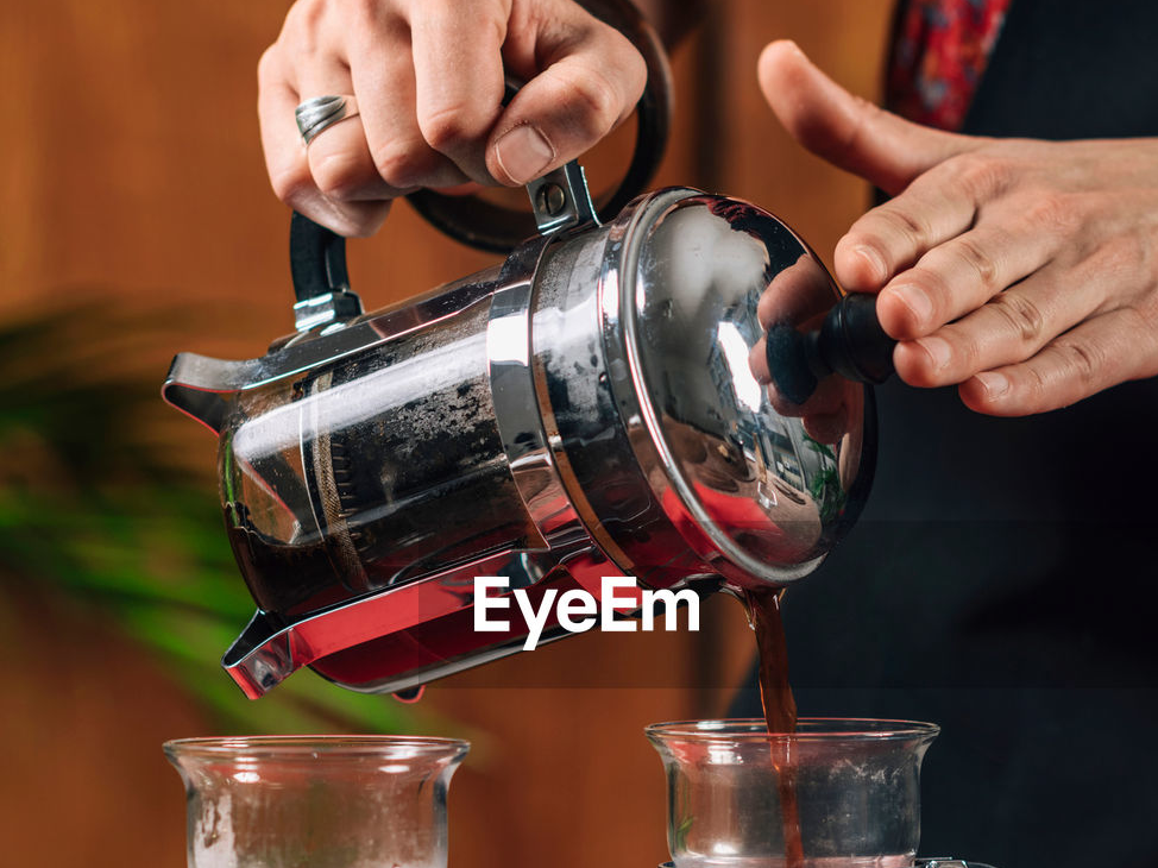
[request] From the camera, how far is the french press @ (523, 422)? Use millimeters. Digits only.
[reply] 583
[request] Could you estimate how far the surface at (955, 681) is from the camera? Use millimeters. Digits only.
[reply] 830
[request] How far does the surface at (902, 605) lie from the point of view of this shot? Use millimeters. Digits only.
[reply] 838
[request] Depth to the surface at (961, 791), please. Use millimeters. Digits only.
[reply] 827
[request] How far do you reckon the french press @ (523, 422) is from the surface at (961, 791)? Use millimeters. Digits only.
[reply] 292
